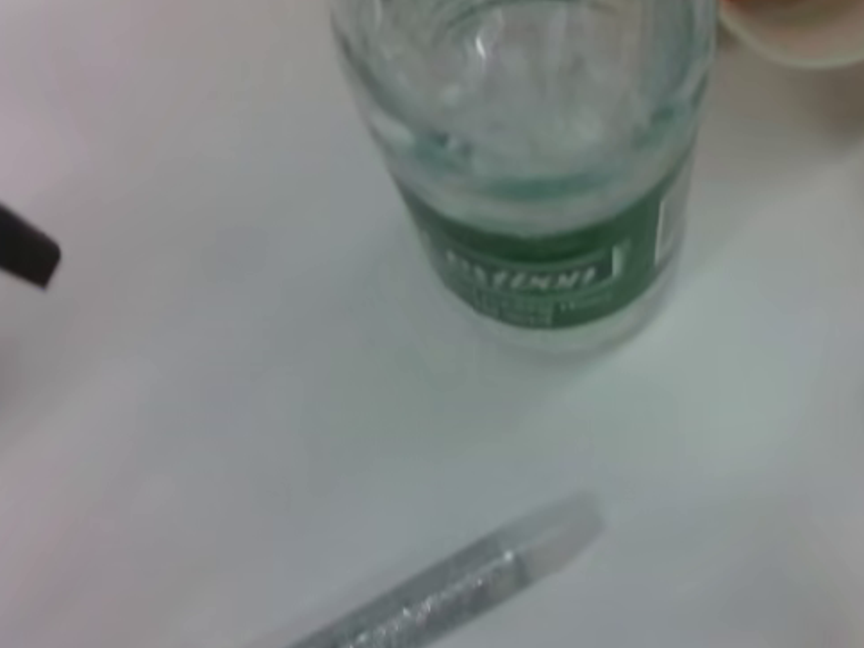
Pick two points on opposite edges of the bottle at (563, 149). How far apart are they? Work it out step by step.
Real size: about 5.3 cm
Edge pixels: (379, 149), (693, 149)
Size in the image = 693 - 379 = 314 px
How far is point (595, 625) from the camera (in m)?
0.243
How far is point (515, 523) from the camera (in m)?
0.249
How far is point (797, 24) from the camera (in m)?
0.260
